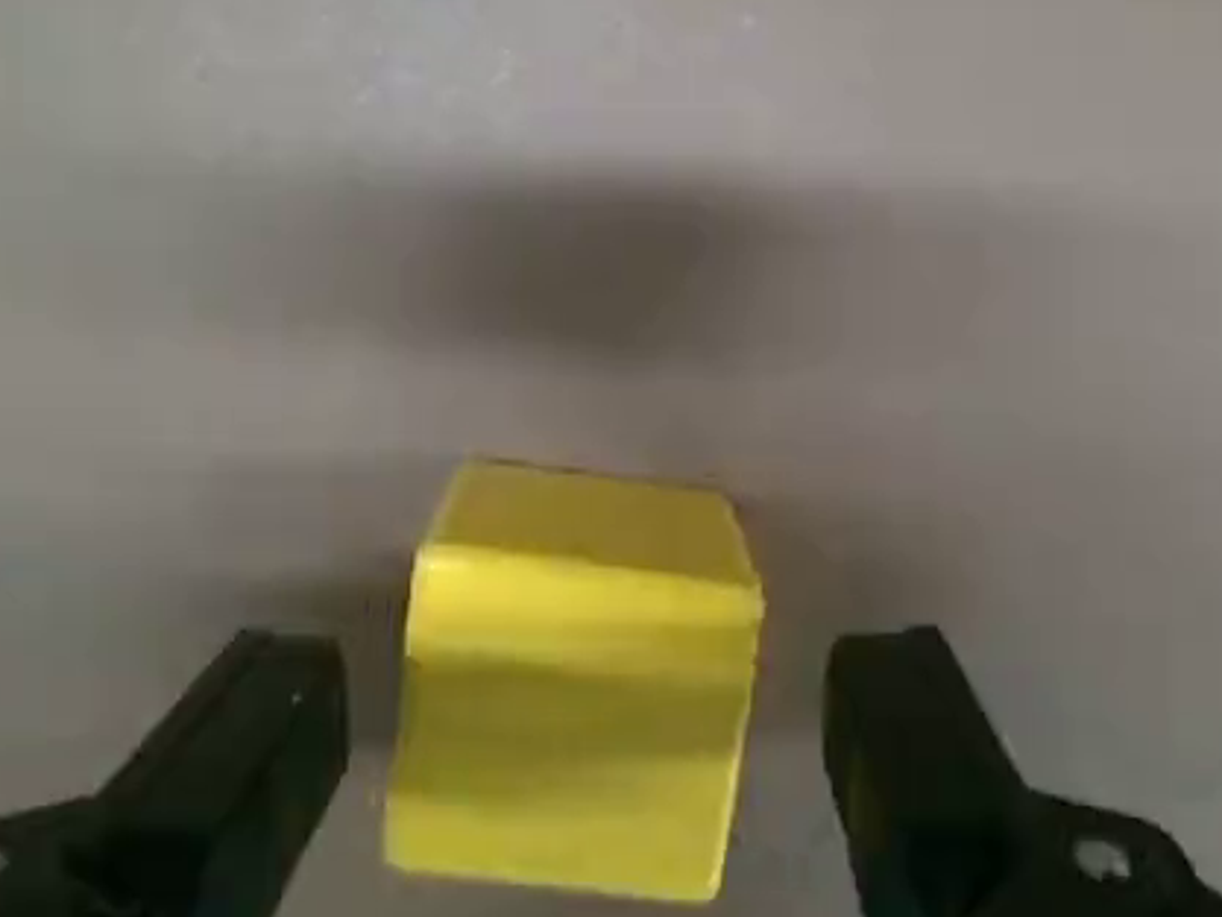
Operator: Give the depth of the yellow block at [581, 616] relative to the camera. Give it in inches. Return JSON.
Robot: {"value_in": 6.2}
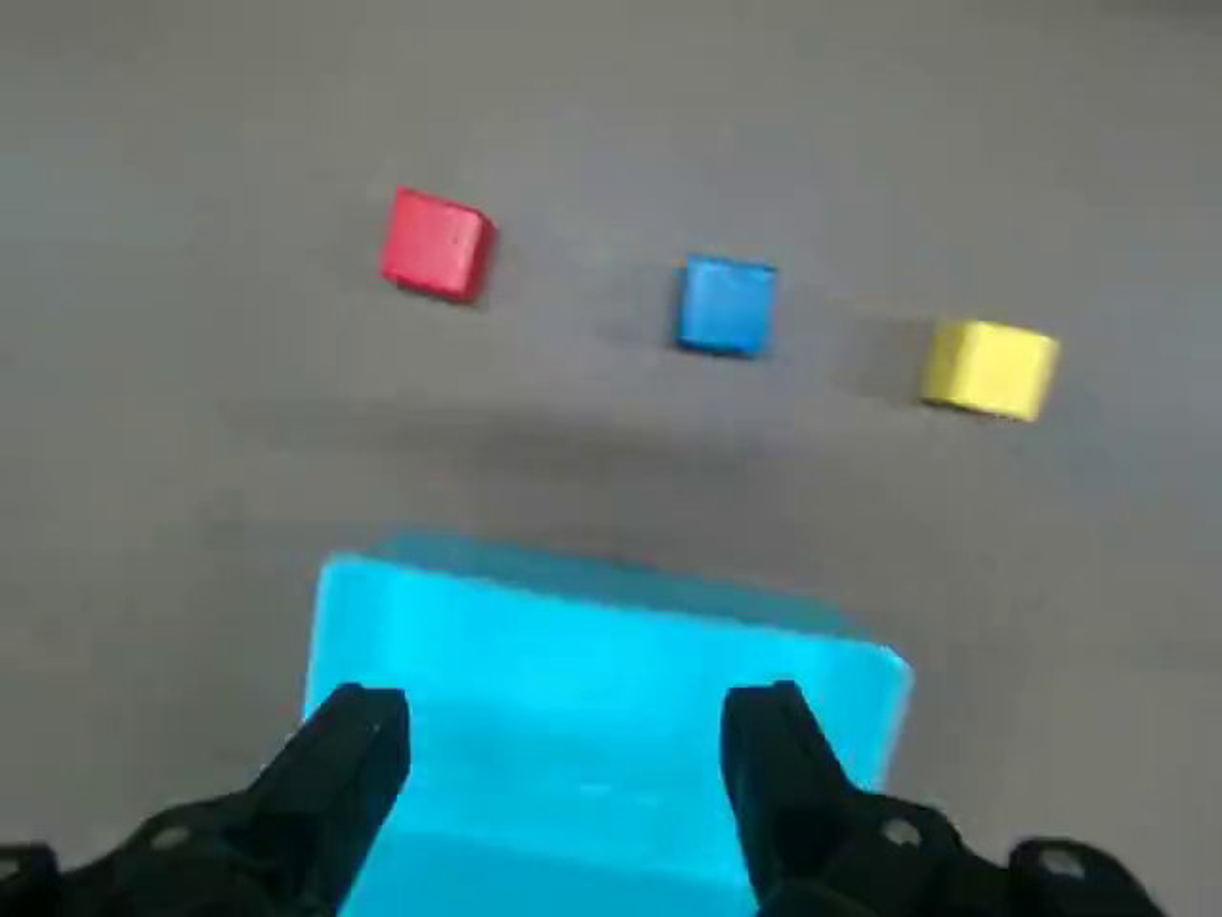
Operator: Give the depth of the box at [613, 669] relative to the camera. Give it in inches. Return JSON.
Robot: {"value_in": 19.8}
